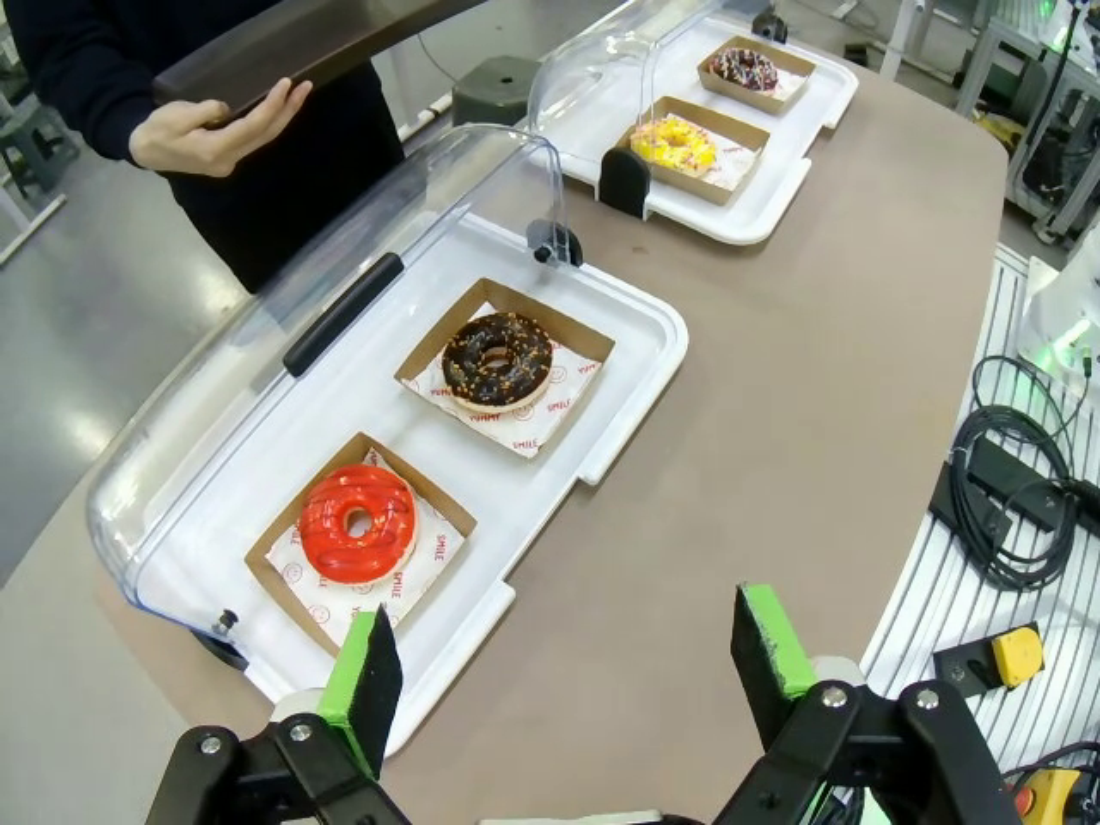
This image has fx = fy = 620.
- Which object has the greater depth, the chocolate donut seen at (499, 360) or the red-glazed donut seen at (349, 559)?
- The chocolate donut, I'd say.
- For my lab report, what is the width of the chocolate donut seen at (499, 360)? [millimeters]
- Around 91 mm, I'd say.
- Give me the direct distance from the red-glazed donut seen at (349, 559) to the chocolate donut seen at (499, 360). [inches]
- Close to 8.0 in.
